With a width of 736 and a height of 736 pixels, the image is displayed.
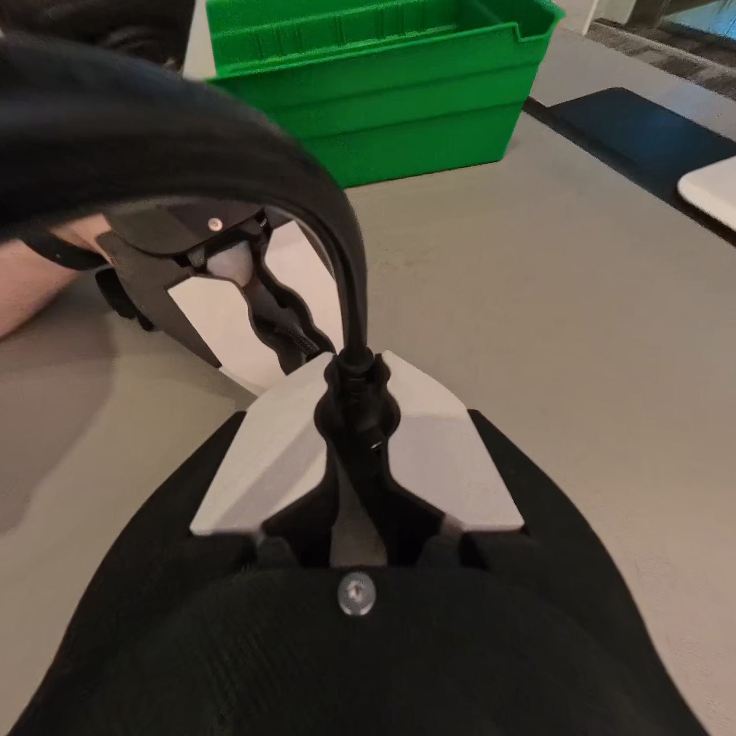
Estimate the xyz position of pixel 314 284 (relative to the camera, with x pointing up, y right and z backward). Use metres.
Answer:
(0.043, -0.028, -0.164)

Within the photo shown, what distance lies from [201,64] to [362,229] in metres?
2.147

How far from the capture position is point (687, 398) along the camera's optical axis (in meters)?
0.191

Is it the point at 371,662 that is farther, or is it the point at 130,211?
the point at 130,211

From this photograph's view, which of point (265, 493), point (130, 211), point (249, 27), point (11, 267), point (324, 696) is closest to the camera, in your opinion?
point (324, 696)

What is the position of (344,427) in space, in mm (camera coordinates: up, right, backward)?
(-36, -15, -196)

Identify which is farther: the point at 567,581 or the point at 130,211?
the point at 130,211

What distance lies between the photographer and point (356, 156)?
29.3 centimetres

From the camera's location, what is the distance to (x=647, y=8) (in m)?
2.409

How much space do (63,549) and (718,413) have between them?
1.225 feet

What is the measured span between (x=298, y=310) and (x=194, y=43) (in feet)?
7.982

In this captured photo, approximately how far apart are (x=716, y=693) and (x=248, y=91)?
1.350ft

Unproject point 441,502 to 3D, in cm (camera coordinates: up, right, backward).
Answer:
(-2.8, 1.5, -6.8)

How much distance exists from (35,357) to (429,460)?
322 mm

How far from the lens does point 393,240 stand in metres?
0.279

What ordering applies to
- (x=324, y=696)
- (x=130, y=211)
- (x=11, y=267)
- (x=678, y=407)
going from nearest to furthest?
(x=324, y=696) → (x=130, y=211) → (x=678, y=407) → (x=11, y=267)

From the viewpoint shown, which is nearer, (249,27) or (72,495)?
(72,495)

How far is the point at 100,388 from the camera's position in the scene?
8.94 inches

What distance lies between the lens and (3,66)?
1.13 inches

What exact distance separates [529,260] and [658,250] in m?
0.095

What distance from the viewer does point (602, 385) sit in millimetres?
199

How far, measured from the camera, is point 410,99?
25.8 centimetres

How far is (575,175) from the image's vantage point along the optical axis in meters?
0.303
